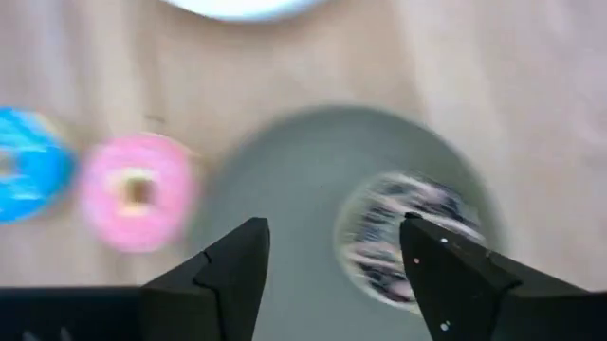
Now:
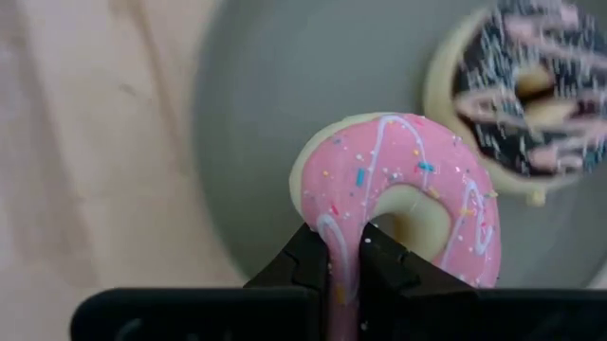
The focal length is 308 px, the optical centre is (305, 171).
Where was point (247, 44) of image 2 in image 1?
[240, 199]
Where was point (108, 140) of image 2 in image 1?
[159, 255]
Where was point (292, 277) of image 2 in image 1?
on the gripper
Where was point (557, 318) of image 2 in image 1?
on the gripper
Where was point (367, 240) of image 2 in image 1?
on the gripper
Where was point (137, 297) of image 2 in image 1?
on the gripper
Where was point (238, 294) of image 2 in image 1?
on the gripper
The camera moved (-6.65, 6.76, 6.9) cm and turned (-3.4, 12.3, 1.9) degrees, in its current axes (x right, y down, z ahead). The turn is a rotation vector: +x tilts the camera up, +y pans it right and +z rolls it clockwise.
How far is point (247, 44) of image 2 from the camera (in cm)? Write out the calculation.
Same point in image 1: (240, 199)
Lens distortion: small
With the camera's turn undone = (240, 199) rotated by (3.4, -12.3, -1.9) degrees = (168, 185)
Parallax in y = 185 - 44 = 141 px
Pixels from centre = 185 - 171 = 14 px
Depth = (focal length * move down - pixels from centre * move ahead) / parallax = (308 * 6.76 - 14 * 6.9) / 141 = (2082.08 - 96.6) / 141 = 1985.48 / 141 = 14.1 cm
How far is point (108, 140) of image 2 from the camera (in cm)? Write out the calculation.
Same point in image 1: (159, 255)
Lens distortion: small
With the camera's turn undone = (159, 255) rotated by (3.4, -12.3, -1.9) degrees = (74, 252)
Parallax in y = 252 - 140 = 112 px
Pixels from centre = 252 - 171 = 81 px
Depth = (focal length * move down - pixels from centre * move ahead) / parallax = (308 * 6.76 - 81 * 6.9) / 112 = (2082.08 - 558.9) / 112 = 1523.18 / 112 = 13.6 cm
